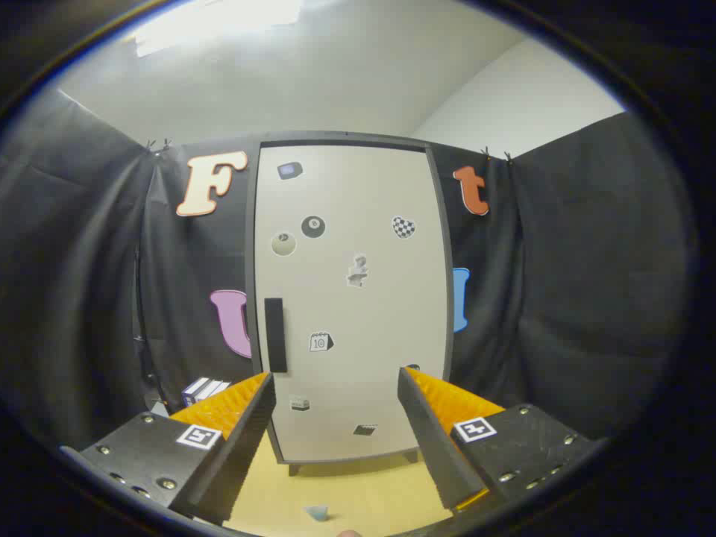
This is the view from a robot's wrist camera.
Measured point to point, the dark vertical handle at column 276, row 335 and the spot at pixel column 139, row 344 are 82.2 centimeters apart.
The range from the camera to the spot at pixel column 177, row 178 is 76.0 centimeters.
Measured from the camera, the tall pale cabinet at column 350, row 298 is 40.3 centimeters away.
